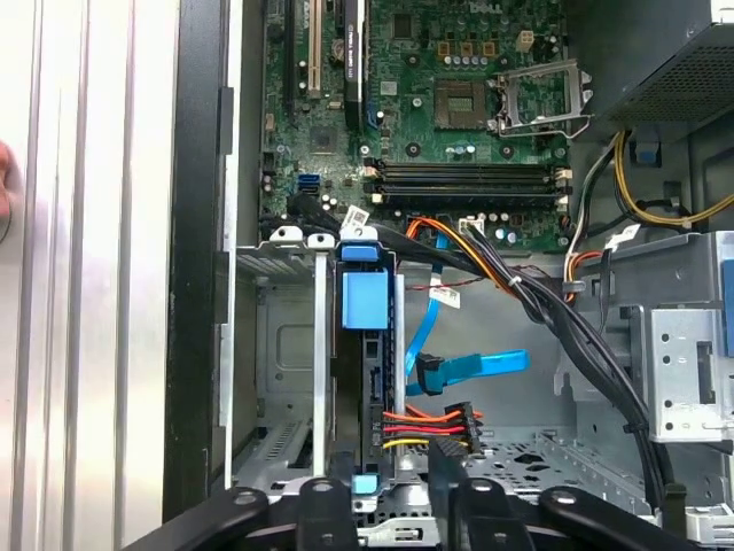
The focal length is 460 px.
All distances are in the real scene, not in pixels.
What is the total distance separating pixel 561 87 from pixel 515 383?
241 mm

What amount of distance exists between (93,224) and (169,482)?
26.8 cm

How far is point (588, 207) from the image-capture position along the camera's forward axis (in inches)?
14.09

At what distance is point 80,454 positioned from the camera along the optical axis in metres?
0.359

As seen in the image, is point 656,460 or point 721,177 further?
point 721,177

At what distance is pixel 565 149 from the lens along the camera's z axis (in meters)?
0.362

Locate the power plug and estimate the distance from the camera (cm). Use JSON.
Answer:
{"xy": [457, 416], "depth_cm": 22.2}

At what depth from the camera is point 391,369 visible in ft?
0.722

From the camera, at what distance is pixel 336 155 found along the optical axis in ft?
1.181

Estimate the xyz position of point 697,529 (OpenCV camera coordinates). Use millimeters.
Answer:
(145, 108, 196)

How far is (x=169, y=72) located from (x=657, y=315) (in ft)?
1.310

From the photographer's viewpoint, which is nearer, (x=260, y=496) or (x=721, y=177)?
(x=260, y=496)

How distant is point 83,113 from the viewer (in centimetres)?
38.3

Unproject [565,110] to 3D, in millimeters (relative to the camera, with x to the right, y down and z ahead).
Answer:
(159, -134, 356)

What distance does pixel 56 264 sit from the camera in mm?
370

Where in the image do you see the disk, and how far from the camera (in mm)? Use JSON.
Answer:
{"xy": [369, 390], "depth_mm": 213}

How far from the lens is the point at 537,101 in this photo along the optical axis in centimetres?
36.4

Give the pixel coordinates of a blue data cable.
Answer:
[477, 367]

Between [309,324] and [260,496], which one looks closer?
[260,496]

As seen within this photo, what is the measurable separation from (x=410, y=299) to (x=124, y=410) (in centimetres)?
24.6
